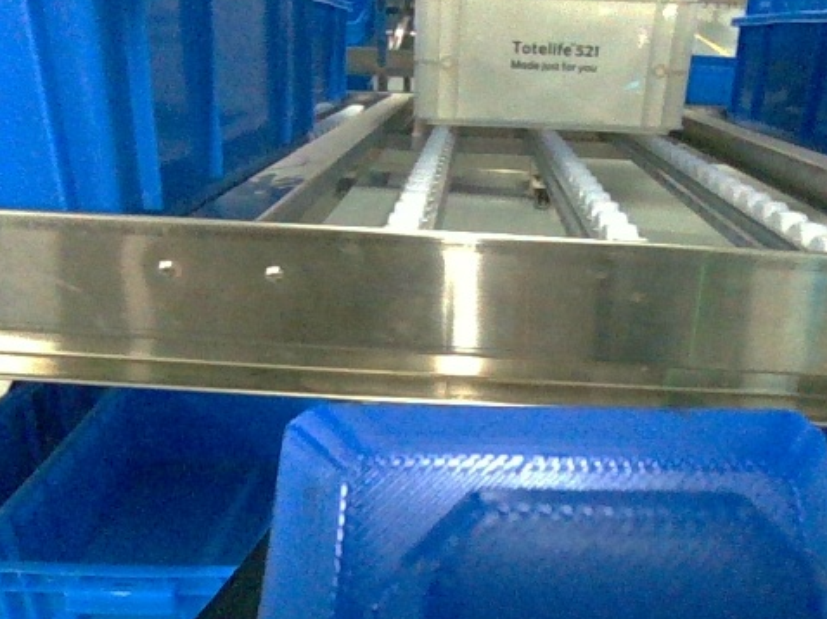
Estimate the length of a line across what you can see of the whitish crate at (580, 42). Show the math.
Actual span ≈ 36.2 cm
Endpoints: (417, 36), (690, 47)
Span in pixels = √((690 - 417)² + (47 - 36)²) = 273 px
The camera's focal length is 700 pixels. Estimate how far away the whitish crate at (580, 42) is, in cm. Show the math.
Distance = focal length · actual span / span in pixels = 700 · 36.2 / 273 = 92.8 cm
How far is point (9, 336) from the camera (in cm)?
36.8
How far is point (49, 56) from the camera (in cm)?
33.2
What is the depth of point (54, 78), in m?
0.337
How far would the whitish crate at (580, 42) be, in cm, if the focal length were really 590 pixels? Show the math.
Distance = focal length · actual span / span in pixels = 590 · 36.2 / 273 = 78.2 cm
